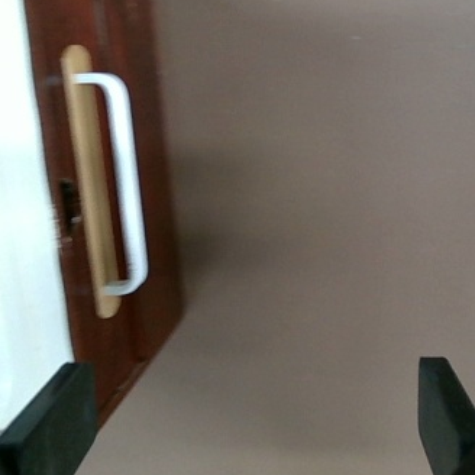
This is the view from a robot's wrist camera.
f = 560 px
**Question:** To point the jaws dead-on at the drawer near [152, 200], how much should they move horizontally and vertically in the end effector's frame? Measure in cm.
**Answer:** 11.8 left and 4.4 down

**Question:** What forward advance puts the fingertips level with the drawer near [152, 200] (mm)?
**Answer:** 363

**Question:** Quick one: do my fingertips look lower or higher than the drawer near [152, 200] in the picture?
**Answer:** lower

